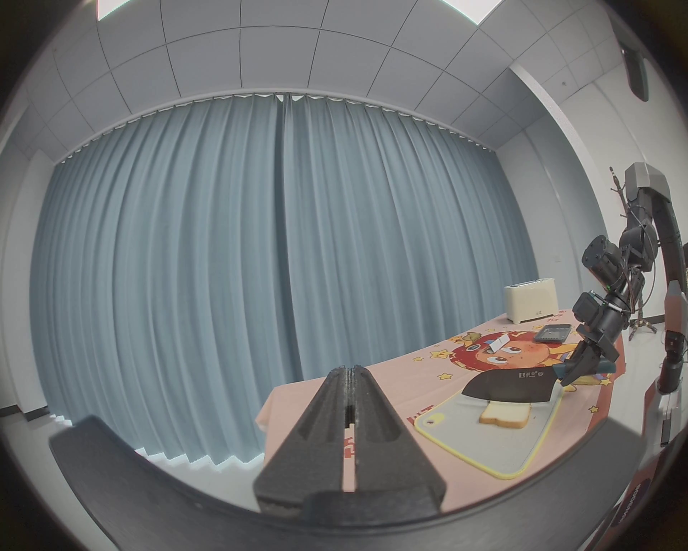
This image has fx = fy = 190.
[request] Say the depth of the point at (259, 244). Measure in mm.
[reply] Its depth is about 1009 mm.
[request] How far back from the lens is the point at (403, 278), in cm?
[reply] Maybe 125.6 cm.
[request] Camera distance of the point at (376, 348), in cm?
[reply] It's roughly 111.8 cm from the lens.
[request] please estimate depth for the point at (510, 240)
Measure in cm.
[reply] It's roughly 181.6 cm from the lens.
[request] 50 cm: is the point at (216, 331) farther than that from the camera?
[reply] Yes.
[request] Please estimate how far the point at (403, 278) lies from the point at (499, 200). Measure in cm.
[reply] 201.5 cm or so.
